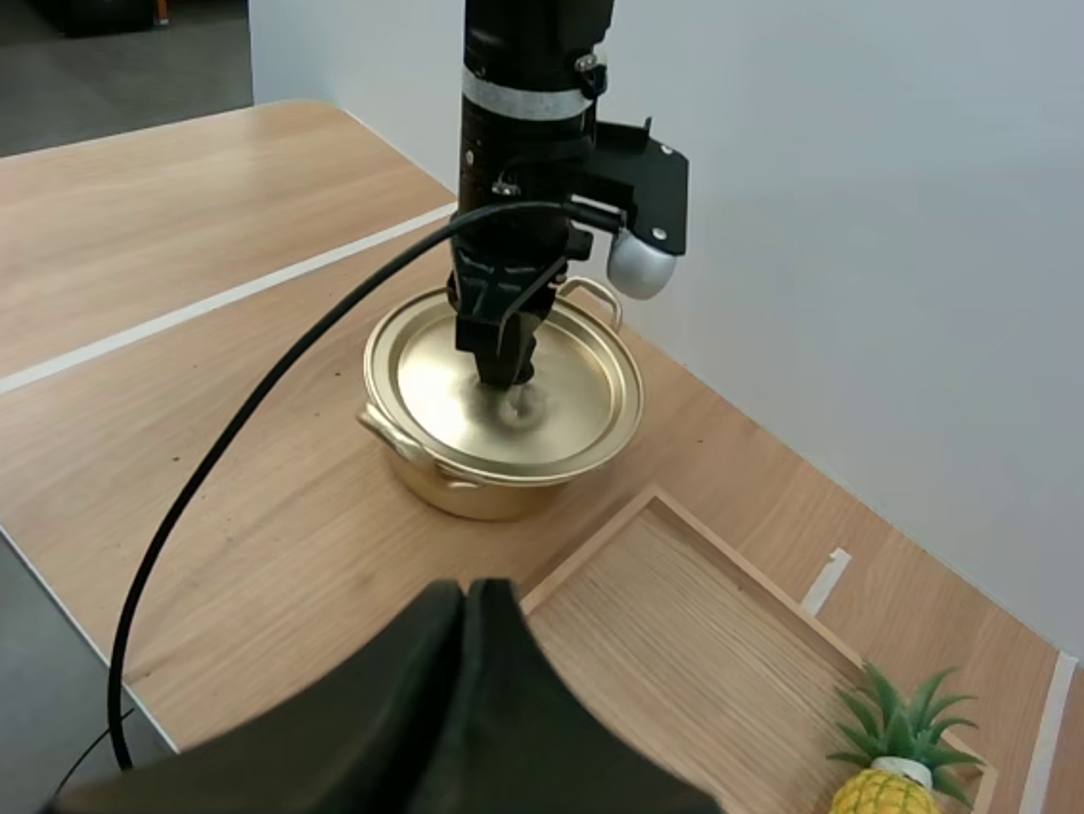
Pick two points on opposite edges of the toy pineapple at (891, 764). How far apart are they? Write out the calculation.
Actual size ≈ 5.9 cm
Endpoints: (831, 756), (947, 773)
Apparent size = sqrt((947 - 831)^2 + (773 - 756)^2) = 117 px
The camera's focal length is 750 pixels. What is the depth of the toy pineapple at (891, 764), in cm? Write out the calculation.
Distance from the camera = focal length * actual size / apparent size = 750 * 5.9 / 117 = 37.8 cm
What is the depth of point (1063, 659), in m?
0.523
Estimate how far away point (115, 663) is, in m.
0.340
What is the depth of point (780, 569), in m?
0.509
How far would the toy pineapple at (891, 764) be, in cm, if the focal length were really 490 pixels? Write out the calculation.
Distance from the camera = focal length * actual size / apparent size = 490 * 5.9 / 117 = 24.7 cm
